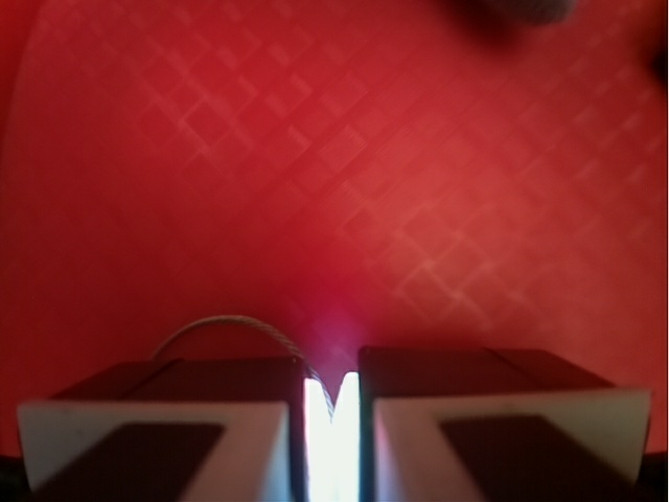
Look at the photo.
How far from the camera would you say the surface at (x=606, y=247) is?
(A) 14.0 cm (B) 7.0 cm (C) 28.1 cm
Answer: (B)
Is the separation between the surface at (x=294, y=164) and the camera under 3 cm?
(A) No (B) Yes
Answer: (A)
So how far away from us is the surface at (x=266, y=344) in this picture?
(A) 3.7 cm (B) 2.0 cm (C) 7.2 cm (D) 13.7 cm
Answer: (C)
